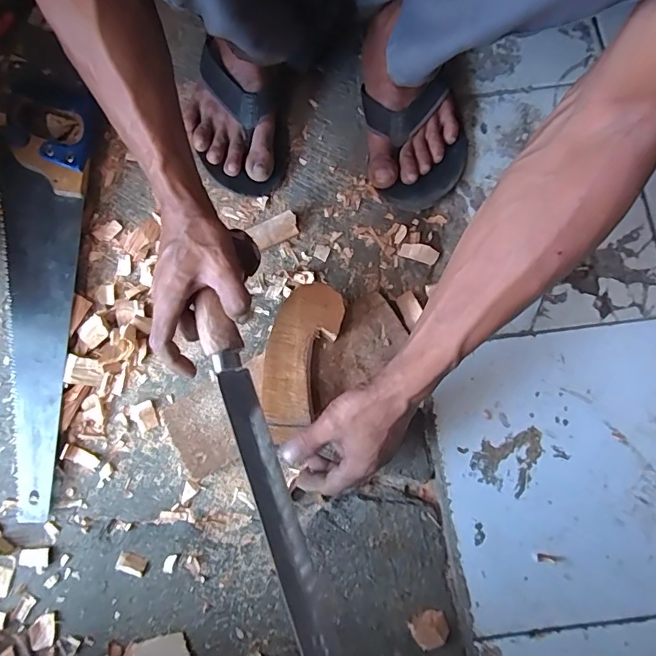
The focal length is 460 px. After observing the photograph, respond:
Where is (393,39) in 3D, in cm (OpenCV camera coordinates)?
(5.5, -25.2, 39.3)

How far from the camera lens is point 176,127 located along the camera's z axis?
14.16 inches

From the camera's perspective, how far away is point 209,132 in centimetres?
50.7

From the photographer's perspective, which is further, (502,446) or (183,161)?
(502,446)

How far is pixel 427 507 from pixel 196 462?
0.840ft

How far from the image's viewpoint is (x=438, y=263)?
1.844 feet

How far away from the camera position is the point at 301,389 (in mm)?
469

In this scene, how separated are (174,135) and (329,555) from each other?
0.445m

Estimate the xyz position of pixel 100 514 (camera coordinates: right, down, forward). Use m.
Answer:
(-0.245, 0.196, 0.480)

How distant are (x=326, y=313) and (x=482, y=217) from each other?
7.00 inches

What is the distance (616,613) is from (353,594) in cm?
26.2

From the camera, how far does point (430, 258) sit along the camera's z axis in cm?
55.6

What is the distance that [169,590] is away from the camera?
0.483 m

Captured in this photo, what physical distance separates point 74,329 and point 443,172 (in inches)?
17.95

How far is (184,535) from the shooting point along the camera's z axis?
19.40 inches

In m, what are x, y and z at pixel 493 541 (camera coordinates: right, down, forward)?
(0.165, 0.216, 0.524)

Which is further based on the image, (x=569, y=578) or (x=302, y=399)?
(x=569, y=578)

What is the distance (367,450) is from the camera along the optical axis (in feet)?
1.328

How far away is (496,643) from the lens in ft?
1.692

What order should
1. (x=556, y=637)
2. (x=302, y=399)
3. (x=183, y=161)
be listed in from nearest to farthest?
(x=183, y=161), (x=302, y=399), (x=556, y=637)

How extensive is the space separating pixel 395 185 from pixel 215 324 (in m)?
0.279

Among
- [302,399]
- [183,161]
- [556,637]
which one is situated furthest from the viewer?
[556,637]

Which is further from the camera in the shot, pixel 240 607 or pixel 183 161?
pixel 240 607
